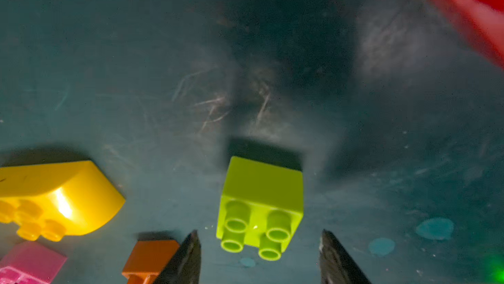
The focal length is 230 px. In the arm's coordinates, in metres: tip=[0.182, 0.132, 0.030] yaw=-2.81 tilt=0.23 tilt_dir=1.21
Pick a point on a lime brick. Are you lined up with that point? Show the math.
Lime brick: at (261, 199)
Spot straight below the gripper: (255, 245)
Gap right in the image ≈ 0.001 m
Gap up in the image ≈ 0.024 m
Image right, in the arm's axes = (cos(yaw), sin(yaw)) = (cos(-2.81), sin(-2.81)) = (-0.946, -0.326)
Image up, in the arm's axes = (-sin(yaw), cos(yaw)) = (0.326, -0.946)
Move = gap right × image right + gap up × image up = 0.001 × (-0.946, -0.326) + 0.024 × (0.326, -0.946) = (0.007, -0.023) m
Goal = tip + move = (0.182, 0.132) + (0.007, -0.023) = (0.189, 0.109) m
Length of the move = √(0.007² + (-0.023)²) = 0.024 m
Lined up (within 0.02 m)? 0.024 ≥ 0.02, so no
